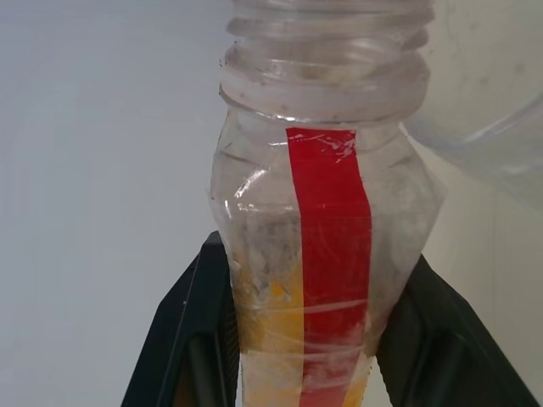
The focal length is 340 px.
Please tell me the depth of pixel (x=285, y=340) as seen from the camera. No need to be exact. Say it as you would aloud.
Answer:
Seven centimetres
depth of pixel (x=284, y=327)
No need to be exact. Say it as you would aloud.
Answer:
Seven centimetres
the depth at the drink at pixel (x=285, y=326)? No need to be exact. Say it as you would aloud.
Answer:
Seven centimetres
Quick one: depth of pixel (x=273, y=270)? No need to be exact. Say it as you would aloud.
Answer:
Six centimetres
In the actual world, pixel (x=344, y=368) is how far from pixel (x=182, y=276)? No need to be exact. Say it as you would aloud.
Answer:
Four centimetres
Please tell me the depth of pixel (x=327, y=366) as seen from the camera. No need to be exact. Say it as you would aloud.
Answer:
Seven centimetres
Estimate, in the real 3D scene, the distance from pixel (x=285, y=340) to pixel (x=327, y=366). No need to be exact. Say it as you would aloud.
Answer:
One centimetre
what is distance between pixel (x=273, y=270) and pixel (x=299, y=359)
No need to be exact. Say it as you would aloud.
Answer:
Two centimetres
